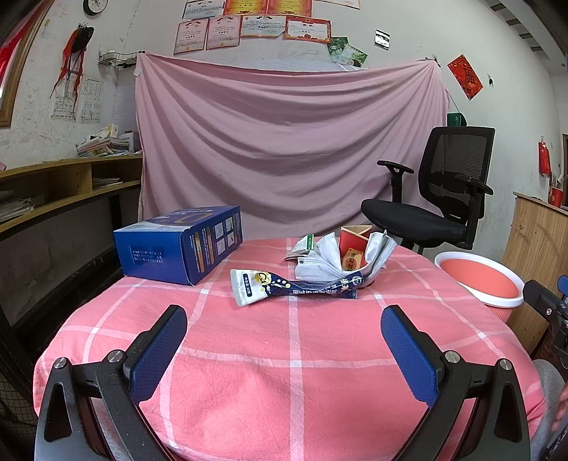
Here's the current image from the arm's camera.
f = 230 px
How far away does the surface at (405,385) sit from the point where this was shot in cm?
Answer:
13.1
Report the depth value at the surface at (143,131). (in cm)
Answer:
95.9
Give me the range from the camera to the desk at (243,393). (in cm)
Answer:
13.4
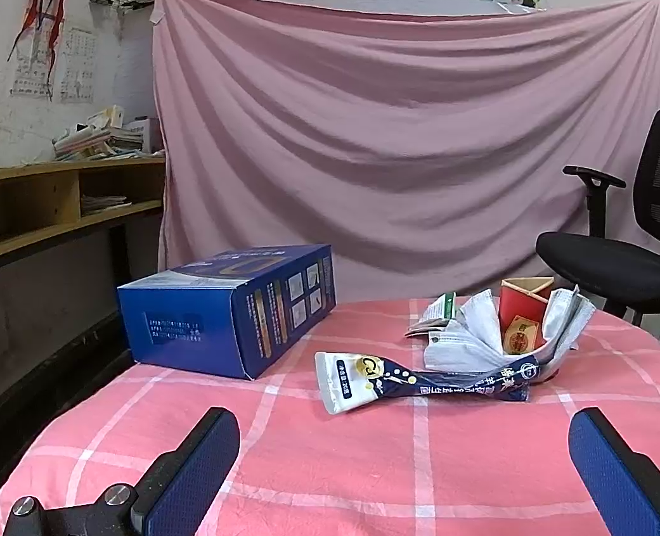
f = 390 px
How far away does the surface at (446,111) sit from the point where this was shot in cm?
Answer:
110.7
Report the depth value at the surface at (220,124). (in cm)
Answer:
113.8
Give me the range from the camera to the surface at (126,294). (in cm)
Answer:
32.0
